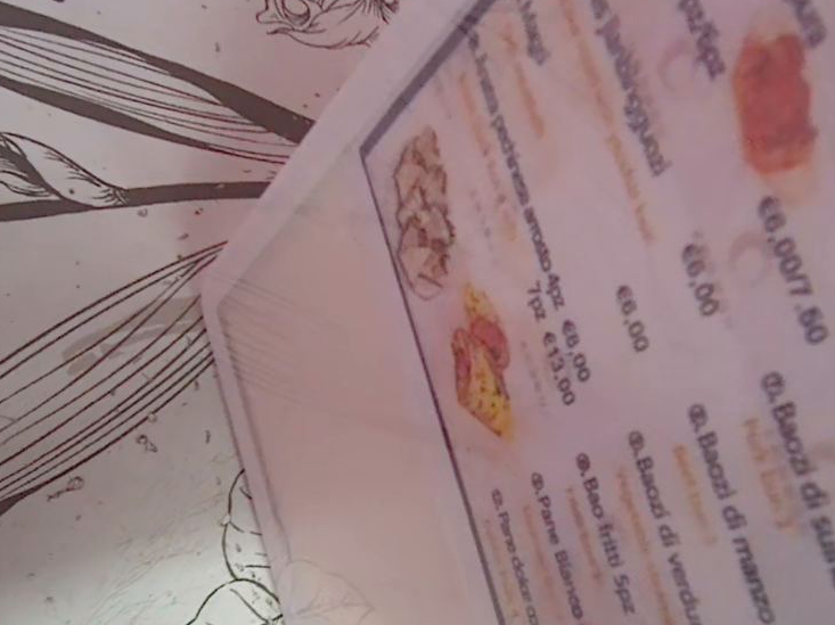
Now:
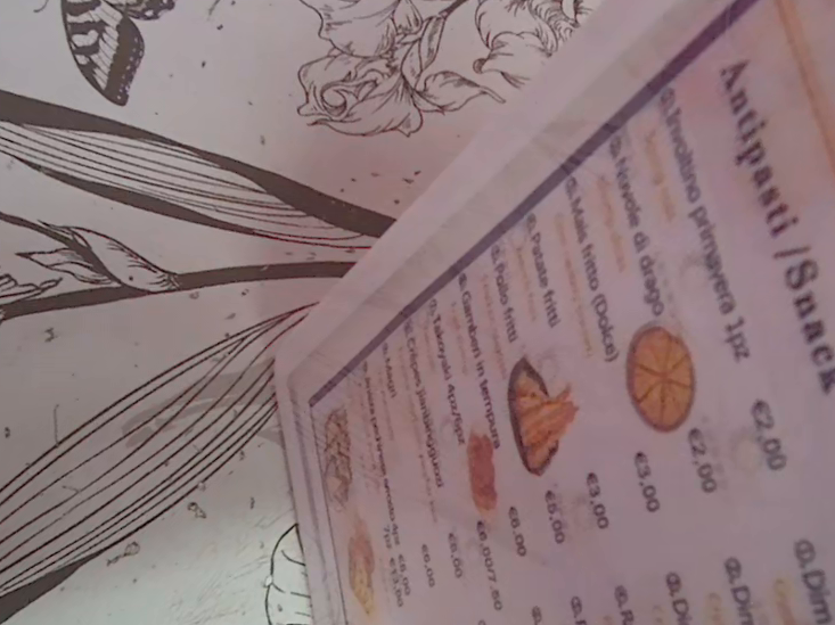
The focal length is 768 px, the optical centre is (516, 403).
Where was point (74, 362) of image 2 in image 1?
[8, 281]
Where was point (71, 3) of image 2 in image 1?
out of view
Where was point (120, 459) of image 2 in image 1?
[60, 387]
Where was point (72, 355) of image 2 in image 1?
[5, 273]
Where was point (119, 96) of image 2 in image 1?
out of view
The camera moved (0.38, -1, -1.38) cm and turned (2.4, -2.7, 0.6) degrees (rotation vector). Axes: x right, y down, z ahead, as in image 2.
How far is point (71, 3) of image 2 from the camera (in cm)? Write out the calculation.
Same point in image 1: out of view, so can't triangulate
Estimated depth: about 26.9 cm
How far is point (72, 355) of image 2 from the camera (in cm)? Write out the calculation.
Same point in image 1: (5, 273)
Lens distortion: small, but non-square pixels can throw off triangulation
Estimated depth: about 23.9 cm
